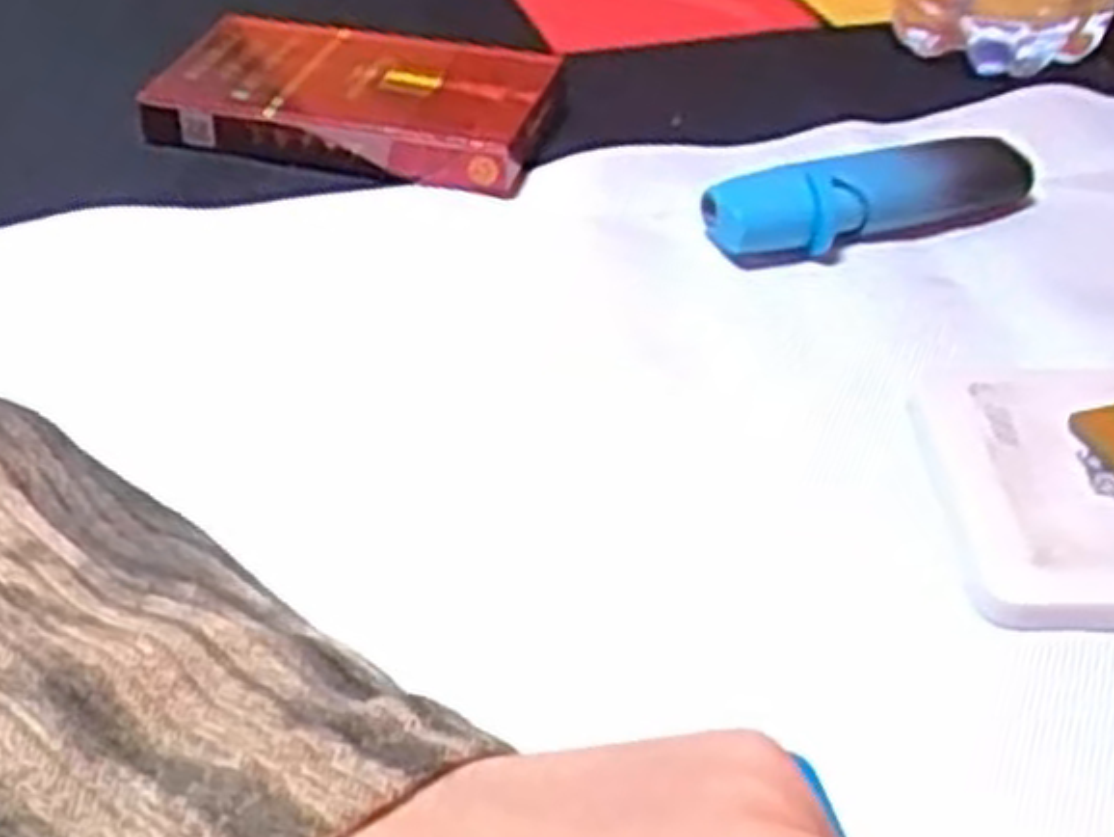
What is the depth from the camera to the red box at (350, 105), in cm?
38.6
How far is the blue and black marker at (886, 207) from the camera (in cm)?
35.1
